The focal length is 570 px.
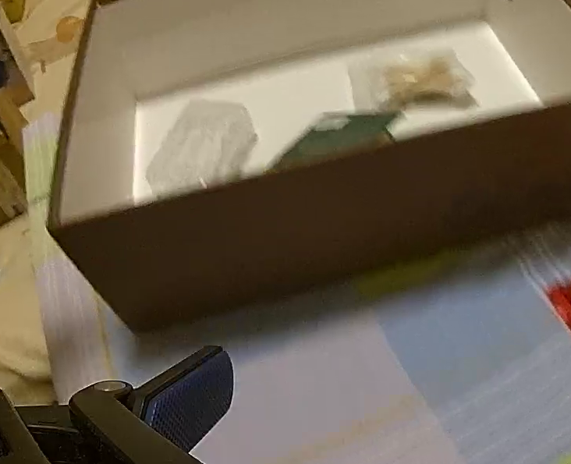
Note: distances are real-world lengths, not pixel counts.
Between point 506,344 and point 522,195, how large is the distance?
0.09m

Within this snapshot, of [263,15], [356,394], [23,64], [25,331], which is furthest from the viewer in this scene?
[23,64]

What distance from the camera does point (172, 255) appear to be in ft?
1.04

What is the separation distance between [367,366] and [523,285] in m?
0.11

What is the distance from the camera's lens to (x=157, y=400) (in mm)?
100

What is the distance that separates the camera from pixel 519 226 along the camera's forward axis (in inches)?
13.88

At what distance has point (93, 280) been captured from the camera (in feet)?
1.06

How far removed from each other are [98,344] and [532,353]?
0.28 m

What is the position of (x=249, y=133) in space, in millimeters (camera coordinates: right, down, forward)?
(-29, -76, 449)

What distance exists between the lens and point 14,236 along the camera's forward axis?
85.9 centimetres

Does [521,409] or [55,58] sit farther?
[55,58]

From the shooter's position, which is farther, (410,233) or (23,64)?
(23,64)

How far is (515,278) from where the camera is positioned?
1.118 ft

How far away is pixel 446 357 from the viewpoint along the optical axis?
1.060 ft

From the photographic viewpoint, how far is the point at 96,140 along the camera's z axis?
1.279 ft

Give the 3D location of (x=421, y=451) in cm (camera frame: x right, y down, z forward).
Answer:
(7.0, 12.1, 29.4)

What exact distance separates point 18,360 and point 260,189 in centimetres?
60.5

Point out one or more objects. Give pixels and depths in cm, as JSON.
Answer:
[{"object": "brown box", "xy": [337, 233], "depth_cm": 32.6}]
